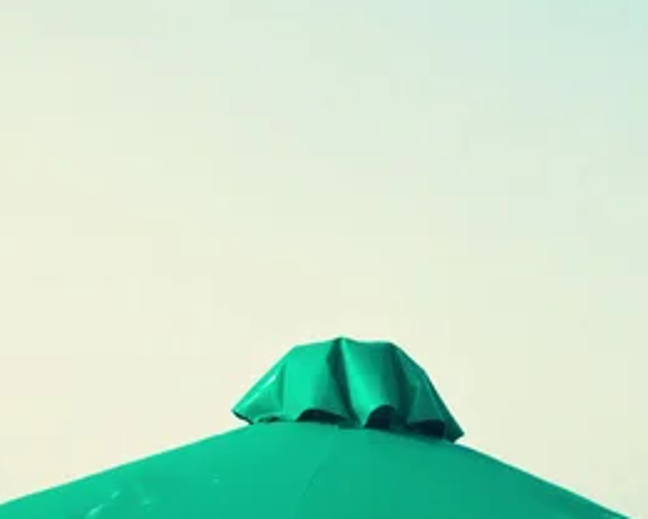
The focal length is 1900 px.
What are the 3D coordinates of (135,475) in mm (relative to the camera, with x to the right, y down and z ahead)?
(-482, 554, 4901)

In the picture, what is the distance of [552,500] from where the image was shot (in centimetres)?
499

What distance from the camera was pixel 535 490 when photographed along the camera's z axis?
5.02 meters

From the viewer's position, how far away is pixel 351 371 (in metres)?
5.08

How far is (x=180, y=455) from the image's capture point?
196 inches

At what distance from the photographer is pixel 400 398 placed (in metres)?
5.08

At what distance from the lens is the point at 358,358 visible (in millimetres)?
5101

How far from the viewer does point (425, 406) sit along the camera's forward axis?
16.8 feet

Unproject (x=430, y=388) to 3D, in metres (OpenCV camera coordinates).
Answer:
(0.29, 0.35, 5.19)

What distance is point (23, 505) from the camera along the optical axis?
196 inches

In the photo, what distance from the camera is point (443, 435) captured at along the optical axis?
206 inches

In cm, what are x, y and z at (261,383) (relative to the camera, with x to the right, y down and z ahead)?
(-17, 34, 516)
